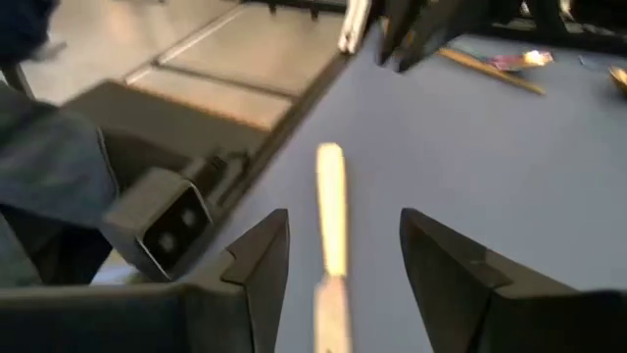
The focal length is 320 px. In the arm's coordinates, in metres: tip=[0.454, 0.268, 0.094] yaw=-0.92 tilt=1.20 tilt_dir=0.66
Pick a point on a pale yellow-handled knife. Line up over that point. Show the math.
Pale yellow-handled knife: at (331, 325)
Spot straight below the gripper: (337, 333)
Error right in the image ≈ -0.003 m
Error up in the image ≈ 0.005 m
Image right, in the arm's axes = (cos(yaw), sin(yaw)) = (cos(-0.92), sin(-0.92)) = (0.606, -0.796)
Image up, in the arm's axes = (-sin(yaw), cos(yaw)) = (0.796, 0.606)
Move = error right × image right + error up × image up = -0.003 × (0.606, -0.796) + 0.005 × (0.796, 0.606) = (0.002, 0.005) m
Target = tip + move = (0.454, 0.268) + (0.002, 0.005) = (0.456, 0.273) m
Distance to move = √(0.002² + 0.005²) = 0.005 m
Lined up before the move (within 0.02 m)? 0.005 < 0.02, so yes
